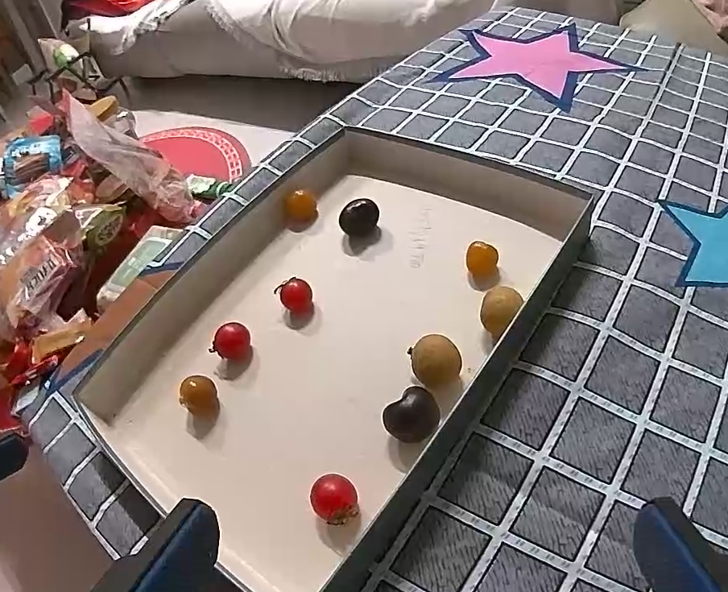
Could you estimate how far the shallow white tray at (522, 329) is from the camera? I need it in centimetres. About 25.0 centimetres
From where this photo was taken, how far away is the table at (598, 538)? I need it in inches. About 7.4 inches
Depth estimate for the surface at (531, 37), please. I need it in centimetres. About 54.0 centimetres
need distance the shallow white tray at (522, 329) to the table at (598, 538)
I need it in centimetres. About 11.4 centimetres
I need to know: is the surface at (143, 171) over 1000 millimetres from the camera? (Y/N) N
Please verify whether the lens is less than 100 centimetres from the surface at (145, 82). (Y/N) N
